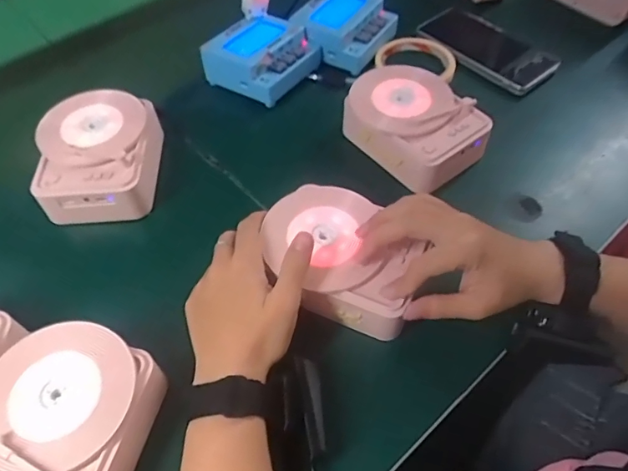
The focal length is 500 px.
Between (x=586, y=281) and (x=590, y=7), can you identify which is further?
(x=590, y=7)

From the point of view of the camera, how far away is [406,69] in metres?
0.515

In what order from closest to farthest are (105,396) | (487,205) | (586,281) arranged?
(105,396) < (586,281) < (487,205)

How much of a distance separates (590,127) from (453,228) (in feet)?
0.941

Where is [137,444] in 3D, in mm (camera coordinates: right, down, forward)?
(-116, 137, 326)

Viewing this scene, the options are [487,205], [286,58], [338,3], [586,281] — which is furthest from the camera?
[338,3]

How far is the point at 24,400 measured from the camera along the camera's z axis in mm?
325

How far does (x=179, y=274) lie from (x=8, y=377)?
7.42 inches

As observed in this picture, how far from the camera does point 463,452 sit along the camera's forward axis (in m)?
0.486

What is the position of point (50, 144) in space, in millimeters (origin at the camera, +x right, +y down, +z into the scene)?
(-246, -85, 465)

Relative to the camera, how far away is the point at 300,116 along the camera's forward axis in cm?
56.4

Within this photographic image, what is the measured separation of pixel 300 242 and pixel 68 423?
192 mm

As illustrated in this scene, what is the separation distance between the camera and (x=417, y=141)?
1.523ft

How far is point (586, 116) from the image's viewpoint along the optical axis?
0.547 m

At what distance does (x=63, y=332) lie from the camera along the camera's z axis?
34.8cm

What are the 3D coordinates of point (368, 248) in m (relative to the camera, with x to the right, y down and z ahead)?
(0.040, 0.009, 0.365)

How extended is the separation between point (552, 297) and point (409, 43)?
1.234ft

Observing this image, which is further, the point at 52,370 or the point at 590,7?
the point at 590,7

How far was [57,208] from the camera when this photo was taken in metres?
0.454

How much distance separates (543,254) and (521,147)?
7.00 inches

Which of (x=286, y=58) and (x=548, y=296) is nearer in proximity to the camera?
(x=548, y=296)

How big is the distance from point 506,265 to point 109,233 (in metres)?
0.355

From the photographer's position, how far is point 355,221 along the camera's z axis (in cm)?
40.5
